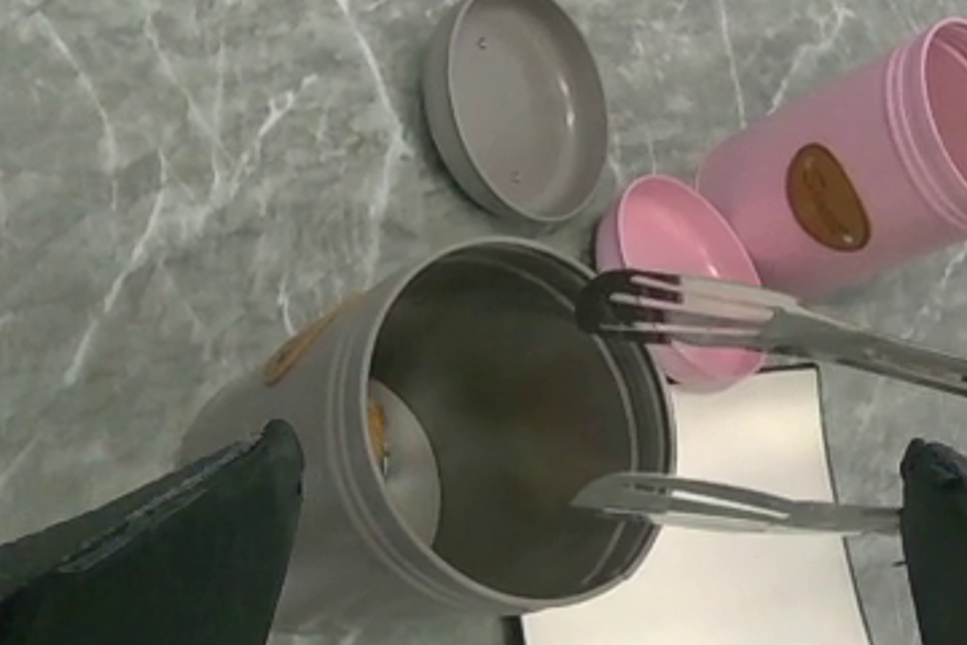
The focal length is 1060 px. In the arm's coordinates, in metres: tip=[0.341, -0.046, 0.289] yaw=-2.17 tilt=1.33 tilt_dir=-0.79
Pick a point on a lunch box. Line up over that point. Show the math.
Lunch box: pixel (468, 463)
Where the gripper would land: (119, 626)
Gap right in the image ~ 0.109 m
Gap up in the image ~ 0.068 m
Image right, in the arm's axes = (cos(yaw), sin(yaw)) = (cos(-2.17), sin(-2.17)) = (-0.564, -0.826)
Image up, in the arm's axes = (-sin(yaw), cos(yaw)) = (0.826, -0.564)
Move = gap right * image right + gap up * image up = 0.109 * (-0.564, -0.826) + 0.068 * (0.826, -0.564) = (-0.005, -0.128) m
Goal = tip + move = (0.341, -0.046) + (-0.005, -0.128) = (0.336, -0.174) m
Length of the move = sqrt((-0.005)**2 + (-0.128)**2) = 0.128 m
Lined up to begin with (within 0.02 m)? 0.128 >= 0.02, so no
